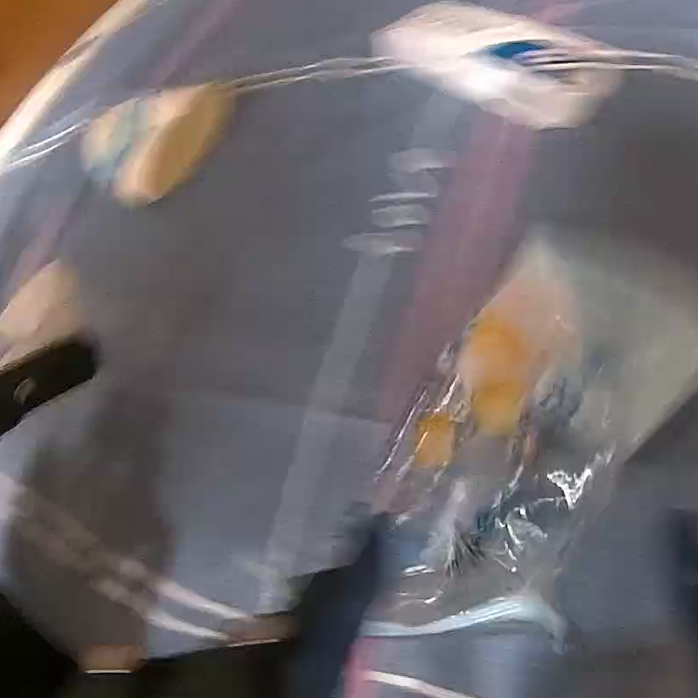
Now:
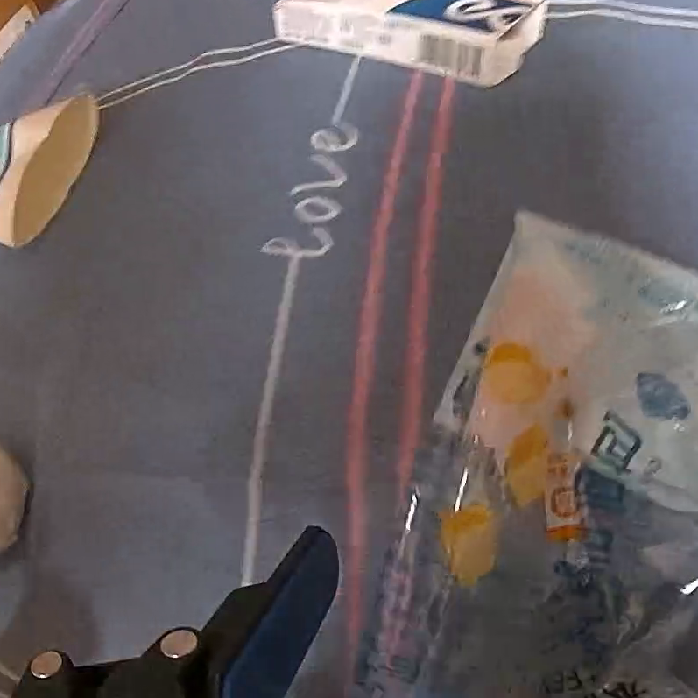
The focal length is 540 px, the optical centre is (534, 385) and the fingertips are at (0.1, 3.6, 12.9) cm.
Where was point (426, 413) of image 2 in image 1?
[431, 363]
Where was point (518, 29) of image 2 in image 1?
[579, 81]
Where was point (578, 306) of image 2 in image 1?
[567, 304]
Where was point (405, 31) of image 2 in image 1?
[490, 68]
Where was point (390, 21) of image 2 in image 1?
[478, 58]
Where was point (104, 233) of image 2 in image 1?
[224, 205]
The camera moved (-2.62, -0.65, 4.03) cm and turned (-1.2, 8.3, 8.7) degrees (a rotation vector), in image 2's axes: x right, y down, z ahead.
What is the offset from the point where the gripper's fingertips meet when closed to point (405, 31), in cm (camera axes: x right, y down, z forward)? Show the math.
Match in image 1: (490, 68)
Lens distortion: too large to triangulate
Estimated depth ~ 18.3 cm
Right of the camera ~ -5.3 cm
Down from the camera ~ -14.6 cm
Offset = (right, down, depth) - fingertips = (-5.3, -14.6, 18.3) - (0.1, 3.6, 12.9) = (-5.4, -18.2, 5.4) cm
Between the fingers? no
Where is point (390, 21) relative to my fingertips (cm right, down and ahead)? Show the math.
Match in image 1: (478, 58)
Lens distortion: too large to triangulate
Estimated depth ~ 18.2 cm
Right of the camera ~ -6.0 cm
Down from the camera ~ -15.2 cm
Offset = (right, down, depth) - fingertips = (-6.0, -15.2, 18.2) - (0.1, 3.6, 12.9) = (-6.1, -18.8, 5.3) cm
Between the fingers? no
